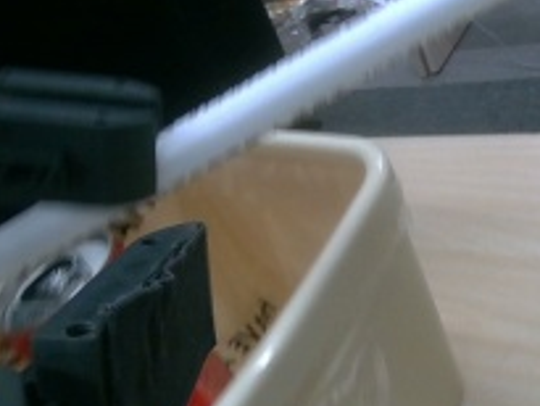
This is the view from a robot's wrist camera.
(1) the spot at pixel (127, 402) further from lens than the spot at pixel (472, 1)
Solution: no
(2) the spot at pixel (425, 404) further from lens than the spot at pixel (59, 98)
Solution: yes
(3) the spot at pixel (291, 117) further from lens than the spot at pixel (454, 220)
Solution: no
(4) Say the depth of the spot at pixel (380, 204). [inches] Answer in a sentence.
Solution: The distance from the camera to the spot at pixel (380, 204) is 7.9 in.
(5) How distant is the spot at pixel (380, 204) from the spot at pixel (425, 404) in inches? Answer in a sentence.
Solution: As the crow flies, the spot at pixel (425, 404) to the spot at pixel (380, 204) is 4.3 in.
(6) Let me check the distance from the spot at pixel (291, 117) to the spot at pixel (472, 1). [inches] Answer in a sentence.
Solution: Taking depth into account, the spot at pixel (291, 117) and the spot at pixel (472, 1) are 2.0 in apart.
